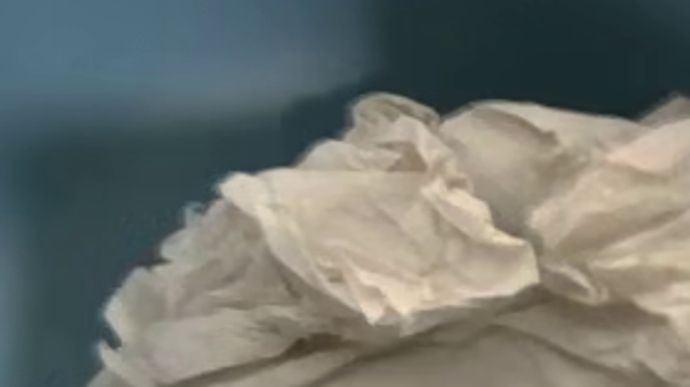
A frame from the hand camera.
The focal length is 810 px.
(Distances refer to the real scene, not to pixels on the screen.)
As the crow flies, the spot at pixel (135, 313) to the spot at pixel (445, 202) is 4 centimetres.
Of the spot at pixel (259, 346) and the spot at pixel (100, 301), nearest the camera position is the spot at pixel (259, 346).
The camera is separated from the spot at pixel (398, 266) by 9 centimetres.
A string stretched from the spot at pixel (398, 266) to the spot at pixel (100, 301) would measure 5 centimetres.
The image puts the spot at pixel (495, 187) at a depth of 9 centimetres.
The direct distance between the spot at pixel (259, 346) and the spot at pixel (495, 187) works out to 3 centimetres.
